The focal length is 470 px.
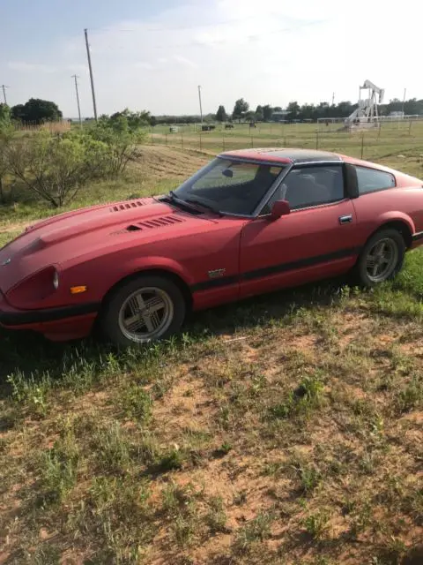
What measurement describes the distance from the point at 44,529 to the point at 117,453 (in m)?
0.53

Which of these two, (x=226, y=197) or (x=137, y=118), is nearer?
(x=226, y=197)

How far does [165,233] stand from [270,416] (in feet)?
5.24

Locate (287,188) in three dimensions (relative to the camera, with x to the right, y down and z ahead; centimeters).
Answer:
(70, -86, 430)

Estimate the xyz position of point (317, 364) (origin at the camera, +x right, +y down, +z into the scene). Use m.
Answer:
(0.79, 0.61, 3.50)

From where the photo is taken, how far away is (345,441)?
8.77 ft

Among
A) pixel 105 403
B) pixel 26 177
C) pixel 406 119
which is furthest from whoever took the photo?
pixel 406 119

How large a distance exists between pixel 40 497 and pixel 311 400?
167 centimetres

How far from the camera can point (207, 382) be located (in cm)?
331

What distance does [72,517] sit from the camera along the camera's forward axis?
2.19 m

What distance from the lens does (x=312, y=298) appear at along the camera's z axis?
4.68 meters

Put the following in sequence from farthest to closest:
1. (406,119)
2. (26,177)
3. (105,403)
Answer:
1. (406,119)
2. (26,177)
3. (105,403)

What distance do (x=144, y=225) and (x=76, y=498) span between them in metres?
2.16

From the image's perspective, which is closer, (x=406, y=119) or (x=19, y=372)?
(x=19, y=372)

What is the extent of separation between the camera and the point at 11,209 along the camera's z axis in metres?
17.8

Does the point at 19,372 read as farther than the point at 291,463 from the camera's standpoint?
Yes

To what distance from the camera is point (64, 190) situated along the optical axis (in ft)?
59.4

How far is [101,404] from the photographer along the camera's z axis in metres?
3.10

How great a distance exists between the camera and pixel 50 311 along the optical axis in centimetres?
328

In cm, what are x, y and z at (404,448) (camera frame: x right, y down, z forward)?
(108, 93, 264)

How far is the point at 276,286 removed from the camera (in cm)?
423

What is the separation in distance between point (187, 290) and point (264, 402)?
3.85ft

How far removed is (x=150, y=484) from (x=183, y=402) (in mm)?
762
